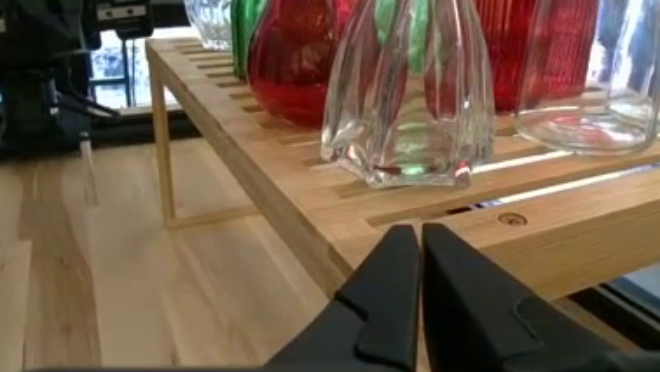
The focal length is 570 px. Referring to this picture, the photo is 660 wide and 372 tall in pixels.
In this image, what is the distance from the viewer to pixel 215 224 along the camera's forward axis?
526 mm

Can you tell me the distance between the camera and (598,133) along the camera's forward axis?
0.231m

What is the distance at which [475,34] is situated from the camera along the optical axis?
0.185m

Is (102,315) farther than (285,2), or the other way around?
(102,315)

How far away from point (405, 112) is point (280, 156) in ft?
0.194

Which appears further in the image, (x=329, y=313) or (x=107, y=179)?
(x=107, y=179)

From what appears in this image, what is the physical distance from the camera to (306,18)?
9.42 inches

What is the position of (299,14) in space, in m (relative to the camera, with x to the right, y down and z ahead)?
(-0.013, -0.074, 0.240)

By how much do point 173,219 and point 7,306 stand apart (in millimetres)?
151

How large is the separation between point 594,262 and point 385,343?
5.71 inches

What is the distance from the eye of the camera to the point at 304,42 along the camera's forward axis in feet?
0.790

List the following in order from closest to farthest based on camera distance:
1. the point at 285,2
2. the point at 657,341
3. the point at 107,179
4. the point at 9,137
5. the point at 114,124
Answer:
the point at 285,2 → the point at 657,341 → the point at 107,179 → the point at 9,137 → the point at 114,124

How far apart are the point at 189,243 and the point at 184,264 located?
0.035 meters

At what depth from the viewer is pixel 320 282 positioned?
0.173 m

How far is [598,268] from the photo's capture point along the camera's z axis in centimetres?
18.4

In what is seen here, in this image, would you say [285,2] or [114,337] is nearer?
[285,2]

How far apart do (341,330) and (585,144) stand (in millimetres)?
191

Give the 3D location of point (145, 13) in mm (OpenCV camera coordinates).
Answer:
(-183, -173, 564)

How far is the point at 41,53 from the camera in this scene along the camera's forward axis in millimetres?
495

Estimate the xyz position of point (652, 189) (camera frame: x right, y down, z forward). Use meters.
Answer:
(0.114, 0.001, 0.194)

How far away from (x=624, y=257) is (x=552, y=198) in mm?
34

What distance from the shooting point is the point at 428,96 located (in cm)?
18.5

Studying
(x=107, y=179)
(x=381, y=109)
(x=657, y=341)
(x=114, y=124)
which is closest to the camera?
(x=381, y=109)
